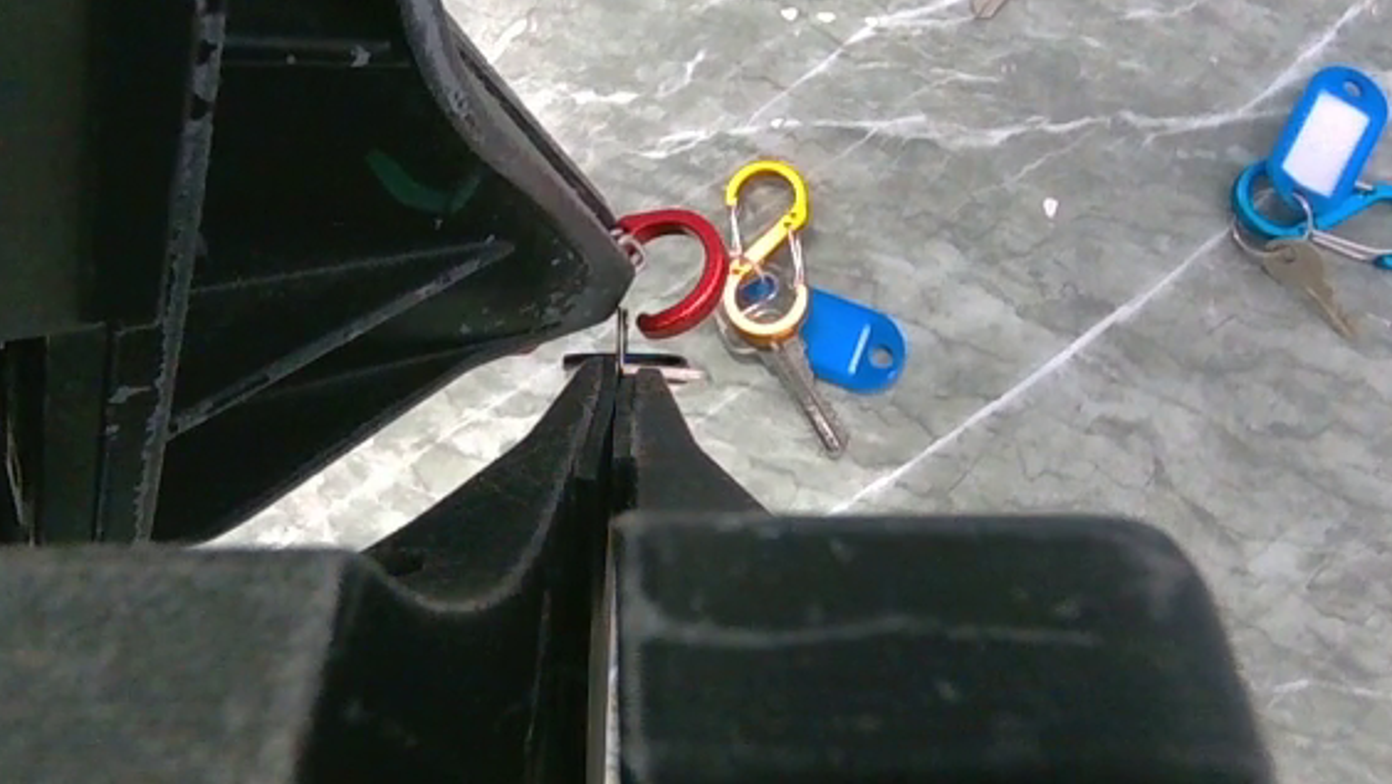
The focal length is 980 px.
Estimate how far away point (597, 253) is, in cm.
14.0
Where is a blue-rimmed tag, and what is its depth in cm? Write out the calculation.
Pixel: (1324, 149)
Edges: (1291, 119), (1365, 159)
Size in the image = √((1365 − 1291)² + (159 − 119)²) = 84 px
Physical size ≈ 2.1 cm
Depth = focal length × physical size ÷ size in the image = 980 × 2.1 ÷ 84 = 24.5 cm
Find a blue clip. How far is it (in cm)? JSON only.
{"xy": [1319, 223], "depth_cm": 25.2}
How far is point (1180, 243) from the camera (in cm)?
26.1
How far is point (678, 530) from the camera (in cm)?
4.0
